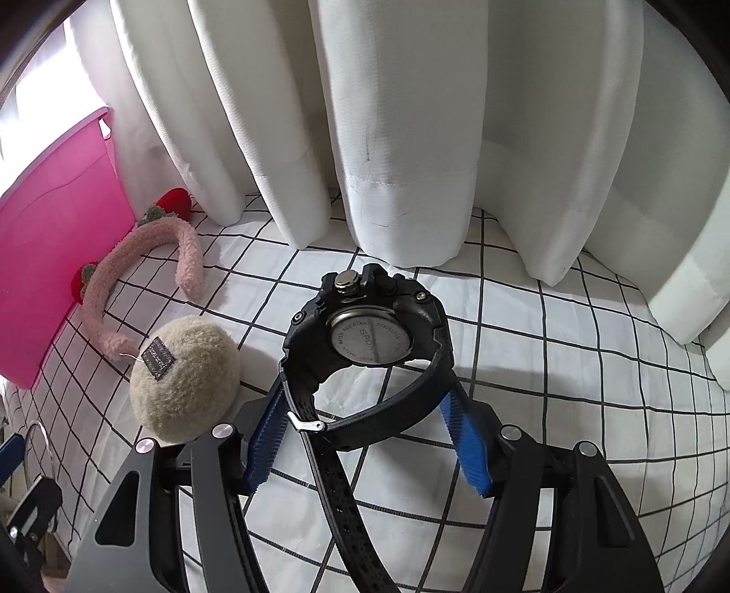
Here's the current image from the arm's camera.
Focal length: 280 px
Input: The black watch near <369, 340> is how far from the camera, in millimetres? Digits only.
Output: 116
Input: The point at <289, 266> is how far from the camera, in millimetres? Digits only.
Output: 214
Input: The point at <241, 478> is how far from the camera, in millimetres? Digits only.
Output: 64
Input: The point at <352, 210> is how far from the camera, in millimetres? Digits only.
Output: 181
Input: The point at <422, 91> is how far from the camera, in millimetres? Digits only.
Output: 104
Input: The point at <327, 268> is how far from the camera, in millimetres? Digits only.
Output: 209
